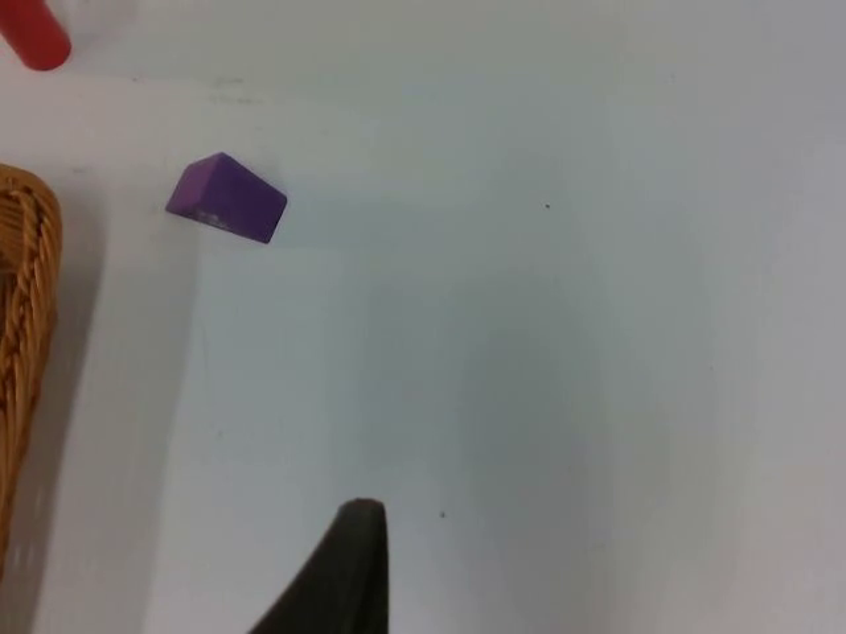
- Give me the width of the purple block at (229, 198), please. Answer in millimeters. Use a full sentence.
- To fit around the purple block at (229, 198), the fingers should spread 35 mm.
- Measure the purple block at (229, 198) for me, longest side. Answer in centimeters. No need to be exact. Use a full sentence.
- The span of the purple block at (229, 198) along its longest direction is 6 cm.
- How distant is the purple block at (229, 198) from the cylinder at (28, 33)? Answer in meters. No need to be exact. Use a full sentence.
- The direct distance between the cylinder at (28, 33) and the purple block at (229, 198) works out to 0.15 m.
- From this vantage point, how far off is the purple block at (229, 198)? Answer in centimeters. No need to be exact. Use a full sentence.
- The camera sees the purple block at (229, 198) at a depth of 40 cm.
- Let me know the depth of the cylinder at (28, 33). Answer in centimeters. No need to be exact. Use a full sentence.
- Measured from the camera, the cylinder at (28, 33) is 43 cm away.
